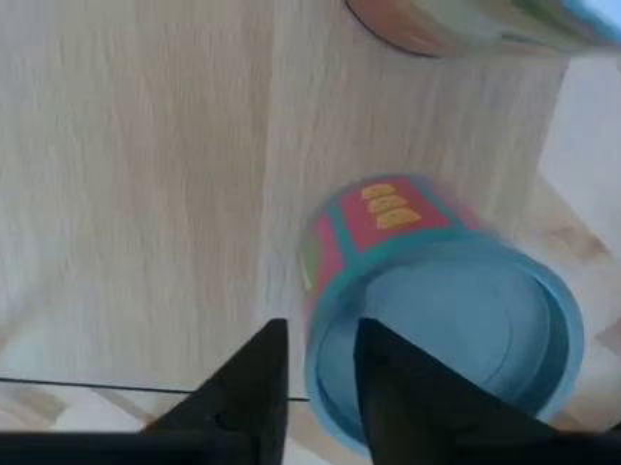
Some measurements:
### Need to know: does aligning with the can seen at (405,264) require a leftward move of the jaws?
No.

